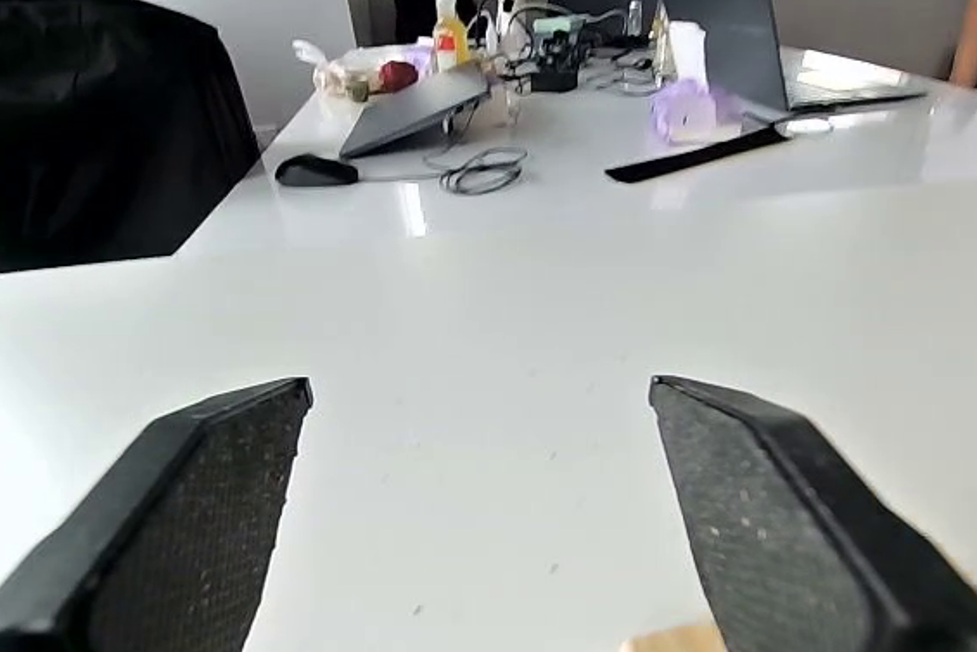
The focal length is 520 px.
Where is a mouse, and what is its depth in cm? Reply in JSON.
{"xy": [306, 170], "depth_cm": 65.5}
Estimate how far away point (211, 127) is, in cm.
68.3
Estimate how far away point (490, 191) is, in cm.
60.2
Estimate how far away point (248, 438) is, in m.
0.079
